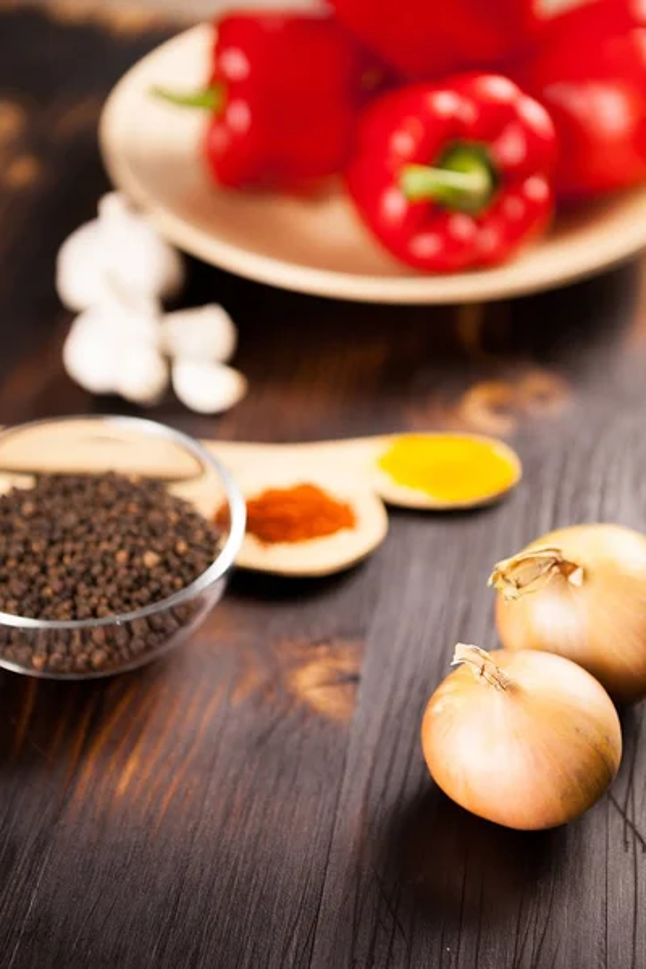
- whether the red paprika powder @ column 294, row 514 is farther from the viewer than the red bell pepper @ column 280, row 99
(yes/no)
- No
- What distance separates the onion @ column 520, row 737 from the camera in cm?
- 65.7 cm
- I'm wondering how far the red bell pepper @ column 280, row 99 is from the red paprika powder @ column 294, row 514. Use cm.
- 25.9 cm
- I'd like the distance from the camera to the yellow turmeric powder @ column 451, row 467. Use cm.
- 82.4 cm
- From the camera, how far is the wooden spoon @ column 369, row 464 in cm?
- 82.5 cm
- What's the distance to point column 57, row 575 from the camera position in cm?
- 73.9 cm
